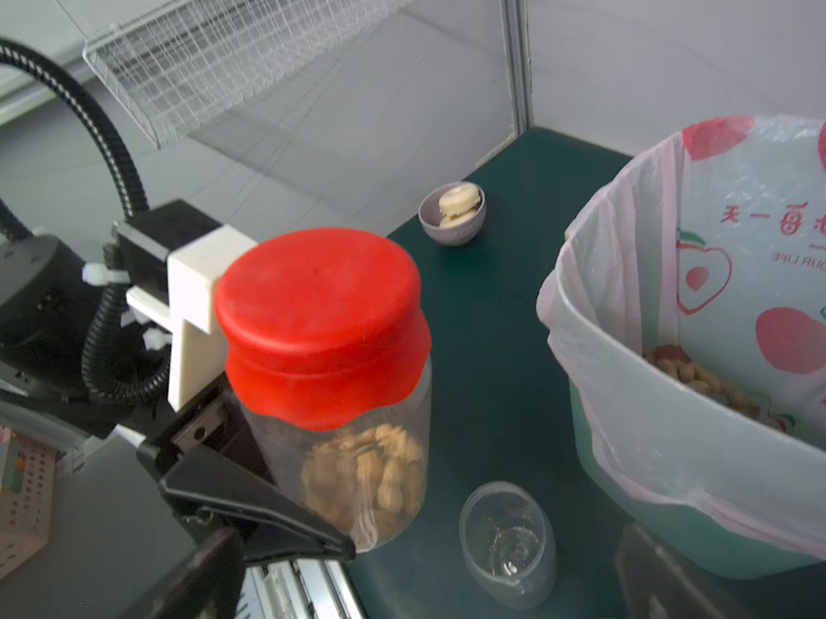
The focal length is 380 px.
To get to the pink fruit-print bag at column 764, row 247 in this view, which way must the red screw lid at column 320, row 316 slide, left or right?
Answer:
right
With the camera as the reference point, is the pink fruit-print bag at column 764, row 247 farther or closer than the red screw lid?
Answer:
farther
